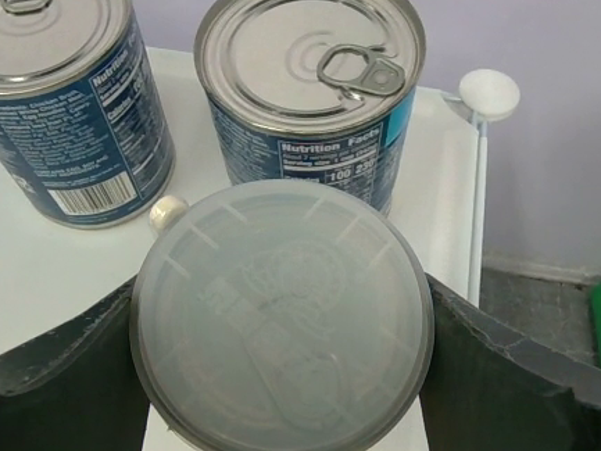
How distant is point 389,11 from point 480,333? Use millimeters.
149
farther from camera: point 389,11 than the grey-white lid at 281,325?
Yes.
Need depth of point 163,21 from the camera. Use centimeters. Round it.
43
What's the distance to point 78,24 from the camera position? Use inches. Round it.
8
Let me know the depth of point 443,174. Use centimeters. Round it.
30
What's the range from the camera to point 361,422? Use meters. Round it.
0.10
